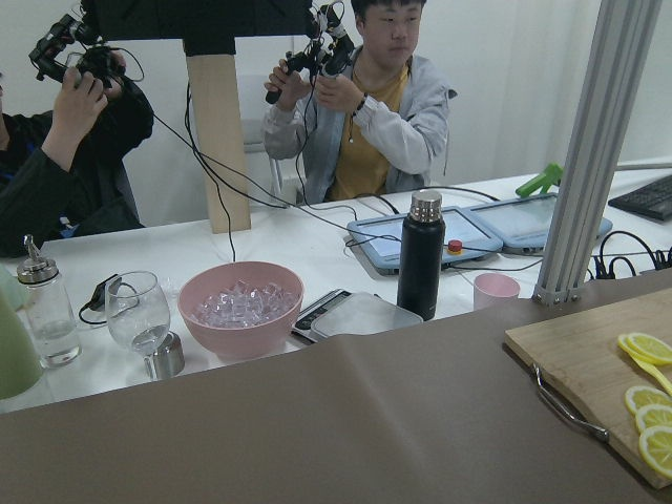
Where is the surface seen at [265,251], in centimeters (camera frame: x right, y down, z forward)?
(-15.9, -0.8, 109.0)

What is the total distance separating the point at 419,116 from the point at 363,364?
3.180 feet

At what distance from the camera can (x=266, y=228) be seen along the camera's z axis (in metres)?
1.193

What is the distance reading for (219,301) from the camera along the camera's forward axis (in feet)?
2.615

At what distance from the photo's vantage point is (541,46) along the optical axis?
2488mm

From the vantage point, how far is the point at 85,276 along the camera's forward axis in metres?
0.995

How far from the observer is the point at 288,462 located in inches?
19.20

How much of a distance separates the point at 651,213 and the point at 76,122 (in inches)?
54.10

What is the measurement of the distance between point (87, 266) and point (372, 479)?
81.9cm

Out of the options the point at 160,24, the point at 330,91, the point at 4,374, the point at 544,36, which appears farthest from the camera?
the point at 544,36

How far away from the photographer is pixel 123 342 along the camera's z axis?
62.1 cm

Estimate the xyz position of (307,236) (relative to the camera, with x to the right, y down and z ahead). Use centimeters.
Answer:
(-7.0, -4.3, 115.8)

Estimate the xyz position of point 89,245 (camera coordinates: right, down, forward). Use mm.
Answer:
(-567, -22, 1123)

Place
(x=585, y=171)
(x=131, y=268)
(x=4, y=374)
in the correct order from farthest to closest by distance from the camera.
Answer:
1. (x=131, y=268)
2. (x=585, y=171)
3. (x=4, y=374)

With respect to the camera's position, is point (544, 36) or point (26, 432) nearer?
point (26, 432)

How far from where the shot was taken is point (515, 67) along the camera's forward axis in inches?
107.31

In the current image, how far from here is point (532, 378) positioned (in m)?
0.591

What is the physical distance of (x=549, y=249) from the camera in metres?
0.692

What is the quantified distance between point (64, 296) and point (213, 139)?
1.568 ft

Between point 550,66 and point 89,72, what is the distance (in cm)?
223.1

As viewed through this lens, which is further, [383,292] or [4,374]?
[383,292]

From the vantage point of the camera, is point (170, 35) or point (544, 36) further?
point (544, 36)

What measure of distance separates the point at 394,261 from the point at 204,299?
1.269 feet
